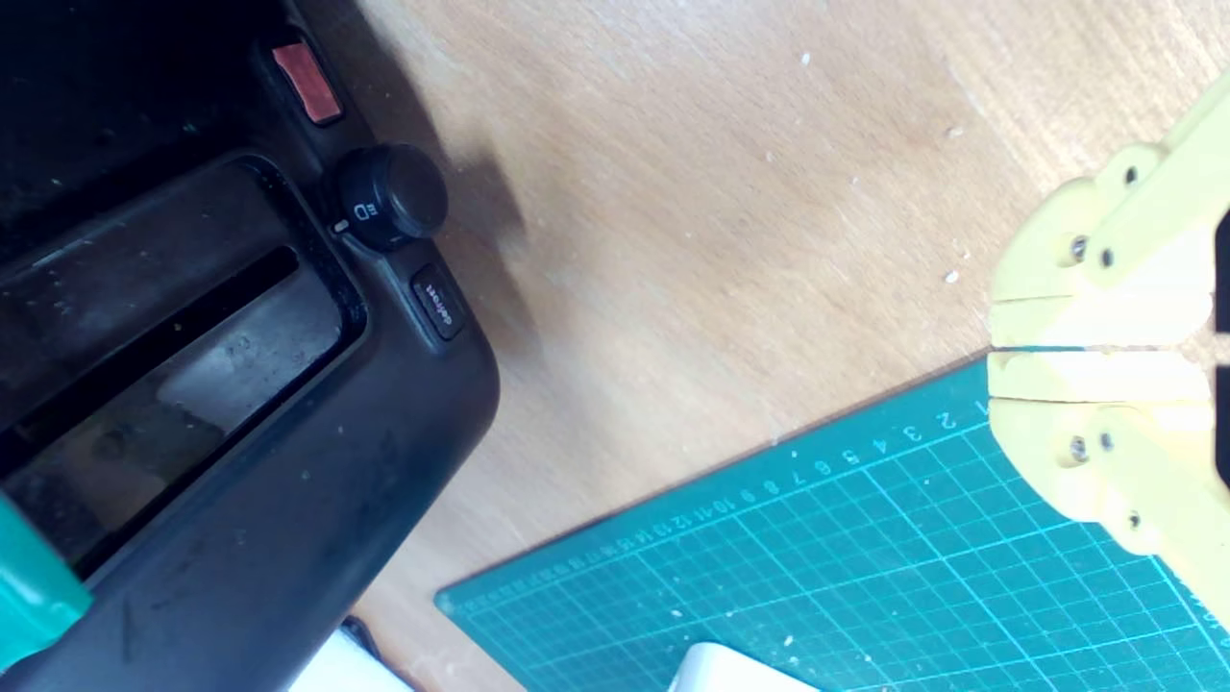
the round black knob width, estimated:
3.9 cm
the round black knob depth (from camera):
25.9 cm
